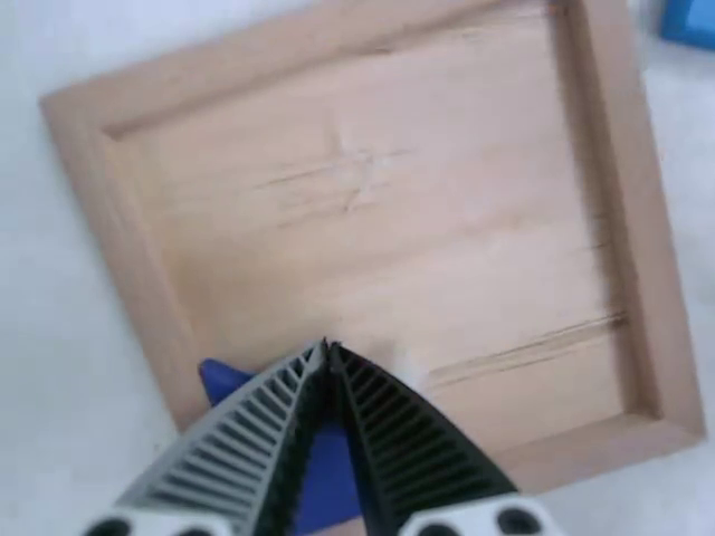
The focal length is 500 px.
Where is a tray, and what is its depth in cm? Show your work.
Location: (122, 222)
Opposite edges: (125, 306), (663, 201)
Span in the image = √((663 − 125)² + (306 − 201)²) = 548 px
Real span ≈ 12.6 cm
Distance from the camera = focal length × real span ÷ span in the image = 500 × 12.6 ÷ 548 = 11.5 cm
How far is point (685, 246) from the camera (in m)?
0.119
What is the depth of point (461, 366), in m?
0.123
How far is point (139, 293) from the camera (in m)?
0.117
